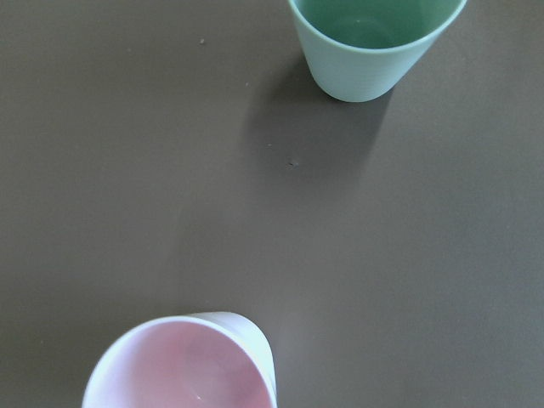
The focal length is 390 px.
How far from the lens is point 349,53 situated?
160 mm

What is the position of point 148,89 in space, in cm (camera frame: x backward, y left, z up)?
(-25.3, 8.0, 7.3)

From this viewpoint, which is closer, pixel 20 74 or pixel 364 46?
pixel 364 46

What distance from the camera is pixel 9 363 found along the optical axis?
0.242m

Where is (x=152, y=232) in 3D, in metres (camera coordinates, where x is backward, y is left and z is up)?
(-0.242, 0.074, -0.018)

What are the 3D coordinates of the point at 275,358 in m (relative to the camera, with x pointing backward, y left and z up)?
(-0.227, -0.002, -0.090)

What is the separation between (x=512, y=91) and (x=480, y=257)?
10.0cm

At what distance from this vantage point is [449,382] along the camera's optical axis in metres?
0.216

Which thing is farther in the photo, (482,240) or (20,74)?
(20,74)

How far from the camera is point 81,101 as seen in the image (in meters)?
0.257

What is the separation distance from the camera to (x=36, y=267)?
0.810 feet

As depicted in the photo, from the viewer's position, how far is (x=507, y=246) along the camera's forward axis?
0.221 m

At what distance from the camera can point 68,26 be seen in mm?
264

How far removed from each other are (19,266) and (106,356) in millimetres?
127

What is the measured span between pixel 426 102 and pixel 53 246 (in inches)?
9.71

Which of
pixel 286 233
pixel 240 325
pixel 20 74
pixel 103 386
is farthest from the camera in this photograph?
pixel 20 74

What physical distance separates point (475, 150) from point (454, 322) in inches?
3.93

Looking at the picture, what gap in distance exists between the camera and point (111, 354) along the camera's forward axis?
166mm

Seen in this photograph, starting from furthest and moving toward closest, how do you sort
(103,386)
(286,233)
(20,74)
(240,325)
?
(20,74) → (286,233) → (240,325) → (103,386)

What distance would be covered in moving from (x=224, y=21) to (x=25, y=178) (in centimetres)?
16.4

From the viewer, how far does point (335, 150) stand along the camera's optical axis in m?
0.237

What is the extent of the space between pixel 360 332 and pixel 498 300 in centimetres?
7.8

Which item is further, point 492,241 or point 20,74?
point 20,74
